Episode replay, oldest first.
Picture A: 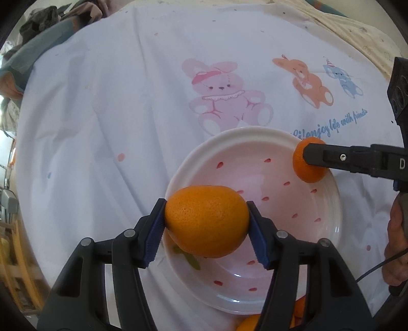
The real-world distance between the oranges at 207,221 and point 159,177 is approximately 0.092 m.
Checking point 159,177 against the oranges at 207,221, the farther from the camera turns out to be point 159,177.
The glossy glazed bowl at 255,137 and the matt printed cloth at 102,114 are 0.207 m apart.
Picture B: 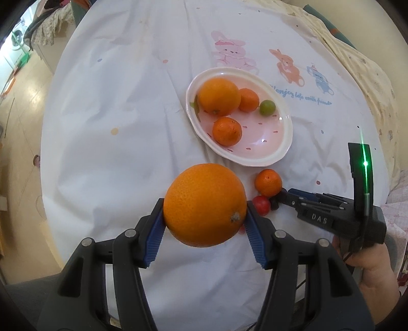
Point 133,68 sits 0.212 m from the camera.
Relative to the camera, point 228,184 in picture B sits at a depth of 0.094 m.
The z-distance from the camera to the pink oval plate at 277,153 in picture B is 0.236 m.
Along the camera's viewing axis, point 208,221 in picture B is 0.083 m out.
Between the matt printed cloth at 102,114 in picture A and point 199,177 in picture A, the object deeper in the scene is the matt printed cloth at 102,114 in picture A.
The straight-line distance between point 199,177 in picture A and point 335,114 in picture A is 0.257 m.
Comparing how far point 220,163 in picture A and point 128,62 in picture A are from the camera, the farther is point 128,62 in picture A.
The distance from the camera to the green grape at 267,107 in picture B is 0.259 m.
